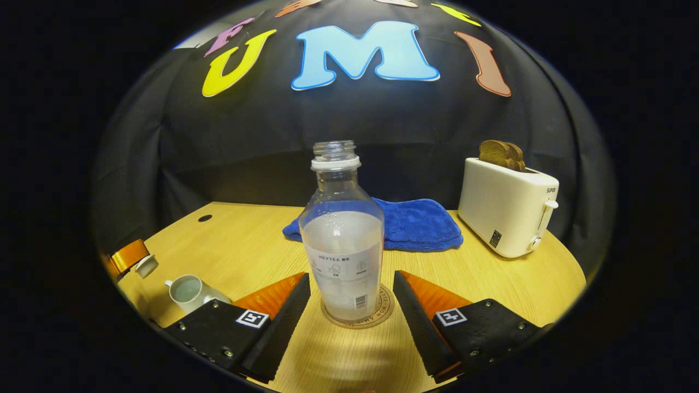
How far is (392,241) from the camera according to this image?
26.8 cm

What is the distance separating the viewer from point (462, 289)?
162mm

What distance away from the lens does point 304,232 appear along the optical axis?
0.097 metres

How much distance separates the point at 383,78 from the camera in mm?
268

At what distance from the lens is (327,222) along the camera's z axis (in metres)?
0.092

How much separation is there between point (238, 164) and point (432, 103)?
53.6 cm

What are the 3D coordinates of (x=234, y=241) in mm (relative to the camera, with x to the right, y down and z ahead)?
(-251, 97, 301)

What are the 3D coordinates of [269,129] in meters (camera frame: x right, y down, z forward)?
(-0.204, -0.204, 0.360)

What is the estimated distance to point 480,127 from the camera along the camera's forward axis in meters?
0.280

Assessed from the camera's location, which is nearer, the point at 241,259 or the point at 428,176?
the point at 241,259

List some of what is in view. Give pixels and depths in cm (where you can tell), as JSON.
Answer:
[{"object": "water bottle", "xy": [343, 256]}, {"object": "teapot", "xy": [188, 290]}, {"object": "coaster", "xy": [382, 316], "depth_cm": 14.0}]

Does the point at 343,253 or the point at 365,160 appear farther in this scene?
the point at 365,160

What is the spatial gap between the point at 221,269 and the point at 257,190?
304 mm

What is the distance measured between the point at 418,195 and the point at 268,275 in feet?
1.175

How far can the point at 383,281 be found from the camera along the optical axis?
198 mm

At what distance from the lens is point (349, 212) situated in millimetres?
94

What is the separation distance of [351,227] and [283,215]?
37.3 centimetres
